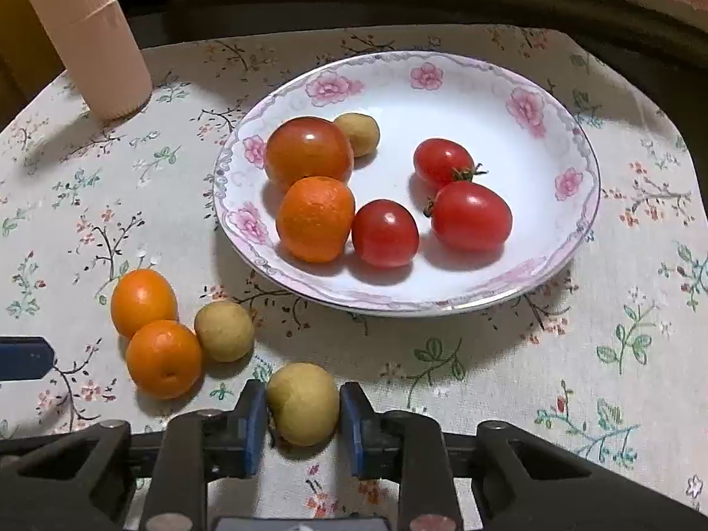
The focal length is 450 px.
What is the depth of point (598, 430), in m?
0.134
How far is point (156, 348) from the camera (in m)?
0.166
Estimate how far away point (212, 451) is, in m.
0.094
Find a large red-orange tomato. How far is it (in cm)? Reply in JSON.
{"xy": [310, 152], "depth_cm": 18.8}
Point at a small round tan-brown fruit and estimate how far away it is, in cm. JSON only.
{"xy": [302, 404], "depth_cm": 13.2}
